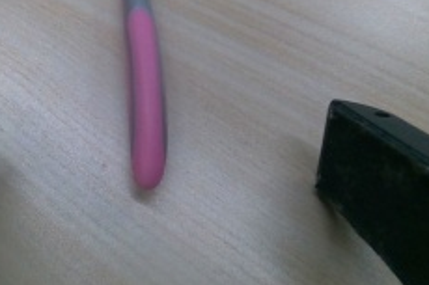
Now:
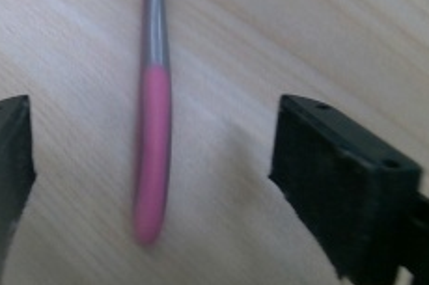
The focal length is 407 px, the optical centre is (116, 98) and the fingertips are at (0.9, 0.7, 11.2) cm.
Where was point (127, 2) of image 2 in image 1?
out of view
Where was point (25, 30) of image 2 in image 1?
[4, 6]
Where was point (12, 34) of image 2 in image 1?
out of view
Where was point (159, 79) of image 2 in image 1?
[143, 24]
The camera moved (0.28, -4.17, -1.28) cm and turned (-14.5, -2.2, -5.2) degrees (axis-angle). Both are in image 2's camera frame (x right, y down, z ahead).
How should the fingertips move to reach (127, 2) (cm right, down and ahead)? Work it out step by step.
Same point in image 1: out of view, so can't triangulate
Depth ~ 13.3 cm
Right of the camera = (x - centre x) * depth / focal length = (127 - 116) * 13.3 / 407 = 0.4 cm
Down from the camera = (y - centre y) * depth / focal length = (2 - 98) * 13.3 / 407 = -3.1 cm
Offset = (right, down, depth) - fingertips = (0.4, -3.1, 13.3) - (0.9, 0.7, 11.2) = (-0.5, -3.8, 2.1) cm
Between the fingers? no
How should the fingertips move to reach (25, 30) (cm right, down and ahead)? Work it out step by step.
Same point in image 1: (4, 6)
Lens distortion: small
Without the rotation = (4, 6) rotated by (14.5, 2.2, 5.2) degrees = (25, -120)
Disparity in y = -120 - 30 = -150 px
Pixels from centre = -120 - 98 = -218 px
Depth = (focal length * move down - pixels from centre * move ahead) / disparity = (407 * (-4.17) - (-218) * (-1.28)) / (-150) = (-1697.19 - 279.04) / (-150) = -1976.23 / (-150) = 13.2 cm
Right of the camera = (x - centre x) * depth / focal length = (25 - 116) * 13.2 / 407 = -3.0 cm
Down from the camera = (y - centre y) * depth / focal length = (30 - 98) * 13.2 / 407 = -2.2 cm
Offset = (right, down, depth) - fingertips = (-3.0, -2.2, 13.2) - (0.9, 0.7, 11.2) = (-3.9, -2.9, 2.0) cm
Between the fingers? no
